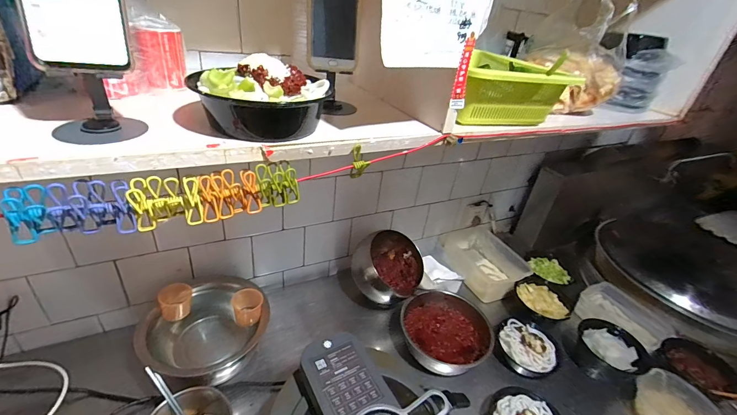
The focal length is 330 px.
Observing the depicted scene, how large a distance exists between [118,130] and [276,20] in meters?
0.430

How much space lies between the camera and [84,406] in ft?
2.288

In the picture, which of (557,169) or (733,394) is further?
(557,169)

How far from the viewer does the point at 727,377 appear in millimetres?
863

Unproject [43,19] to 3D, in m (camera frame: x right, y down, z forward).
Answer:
(-0.296, -0.171, 0.303)

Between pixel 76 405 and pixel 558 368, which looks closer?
pixel 76 405

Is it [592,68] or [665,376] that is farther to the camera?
[665,376]

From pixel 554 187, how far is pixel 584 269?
0.413 meters

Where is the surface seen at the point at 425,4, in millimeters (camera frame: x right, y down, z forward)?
(63, -226, 371)

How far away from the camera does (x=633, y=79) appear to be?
2.679 feet

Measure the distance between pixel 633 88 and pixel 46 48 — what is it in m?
1.077

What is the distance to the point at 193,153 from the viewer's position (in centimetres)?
34.7

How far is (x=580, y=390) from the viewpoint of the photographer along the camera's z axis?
88.6cm

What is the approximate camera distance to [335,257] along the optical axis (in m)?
1.123

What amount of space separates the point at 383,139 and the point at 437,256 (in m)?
0.915

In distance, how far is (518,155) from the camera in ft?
4.469

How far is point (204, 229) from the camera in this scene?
2.798ft

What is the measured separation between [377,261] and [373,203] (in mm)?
192

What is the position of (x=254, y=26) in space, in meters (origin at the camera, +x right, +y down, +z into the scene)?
(-0.229, -0.363, 0.669)

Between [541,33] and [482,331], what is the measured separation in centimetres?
78.0

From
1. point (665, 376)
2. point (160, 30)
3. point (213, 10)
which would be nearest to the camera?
point (160, 30)

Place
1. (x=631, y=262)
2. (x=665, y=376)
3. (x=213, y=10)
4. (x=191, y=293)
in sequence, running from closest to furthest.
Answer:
1. (x=213, y=10)
2. (x=191, y=293)
3. (x=665, y=376)
4. (x=631, y=262)

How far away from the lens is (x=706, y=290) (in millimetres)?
1132
